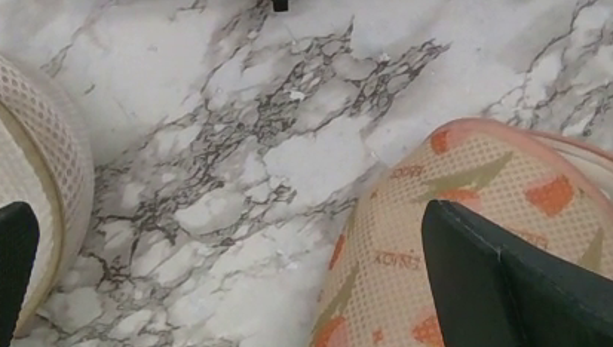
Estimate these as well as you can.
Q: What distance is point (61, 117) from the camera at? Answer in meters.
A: Roughly 0.319 m.
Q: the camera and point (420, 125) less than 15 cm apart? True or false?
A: False.
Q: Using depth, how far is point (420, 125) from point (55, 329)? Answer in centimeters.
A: Roughly 23.5 cm.
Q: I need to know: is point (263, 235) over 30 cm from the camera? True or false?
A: True.
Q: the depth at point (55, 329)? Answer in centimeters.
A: Roughly 35.7 cm.
